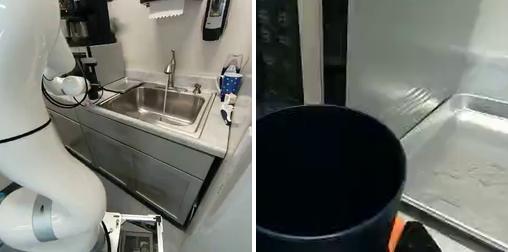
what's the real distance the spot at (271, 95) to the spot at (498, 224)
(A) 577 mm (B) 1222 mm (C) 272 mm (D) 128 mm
(C)
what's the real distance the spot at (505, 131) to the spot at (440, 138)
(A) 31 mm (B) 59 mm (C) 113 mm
(C)
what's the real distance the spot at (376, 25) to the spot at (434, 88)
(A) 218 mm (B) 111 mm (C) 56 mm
(A)
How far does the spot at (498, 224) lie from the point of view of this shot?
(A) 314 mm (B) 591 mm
(A)
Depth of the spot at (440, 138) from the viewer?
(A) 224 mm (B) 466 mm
(B)
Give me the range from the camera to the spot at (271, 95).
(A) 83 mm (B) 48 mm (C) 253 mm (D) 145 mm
(C)
